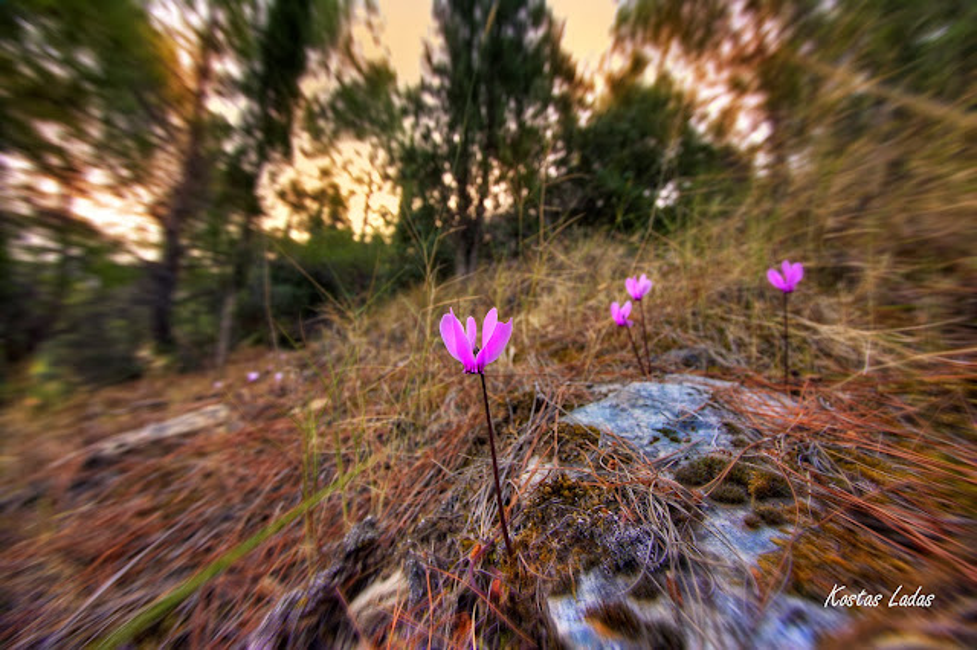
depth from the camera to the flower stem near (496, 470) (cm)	15
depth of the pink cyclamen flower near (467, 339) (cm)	17
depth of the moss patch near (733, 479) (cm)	18
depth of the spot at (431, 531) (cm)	20
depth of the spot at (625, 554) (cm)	15
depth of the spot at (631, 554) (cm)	15
